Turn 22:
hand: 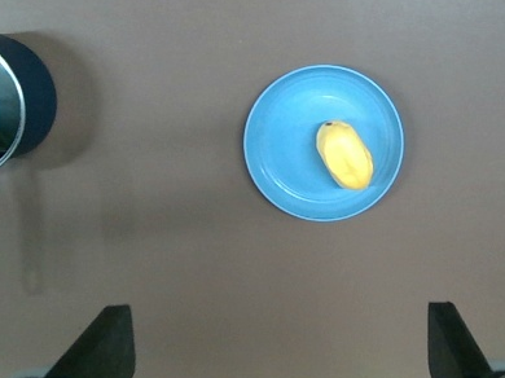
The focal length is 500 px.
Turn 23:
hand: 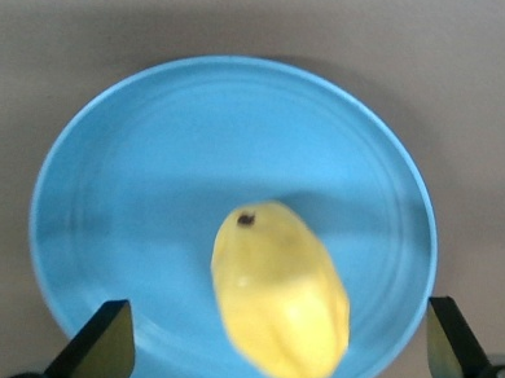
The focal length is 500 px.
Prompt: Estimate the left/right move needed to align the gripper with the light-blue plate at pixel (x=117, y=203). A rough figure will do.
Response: Left: 9cm

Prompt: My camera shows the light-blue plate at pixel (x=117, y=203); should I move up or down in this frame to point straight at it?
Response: Up

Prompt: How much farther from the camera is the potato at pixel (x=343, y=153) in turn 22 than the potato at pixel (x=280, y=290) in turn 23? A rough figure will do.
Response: 38cm

